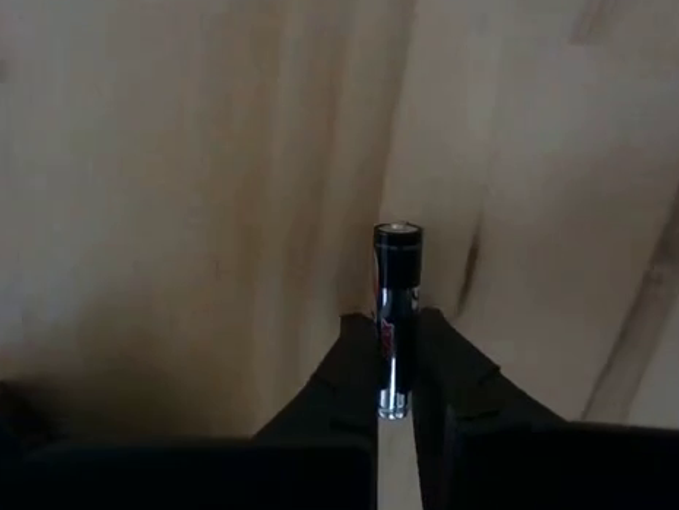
Question: What's the depth to the point at (345, 92)? Reply in plain English.
Answer: Roughly 98 mm.

Question: depth of the point at (193, 21)
Reply in plain English.
Answer: Around 95 mm.

Question: I need the actual distance from the point at (342, 21) to the point at (345, 92), not the on-screen one. Reply in plain English.
Answer: Around 13 mm.

Question: Tell me how far into the scene the point at (362, 85) sits, measured from the camera. Reply in plain English.
Answer: Somewhere near 97 mm.

Question: Which sits further from the lens, the point at (342, 21) or the point at (140, 396)? Reply in plain English.
Answer: It's the point at (140, 396).

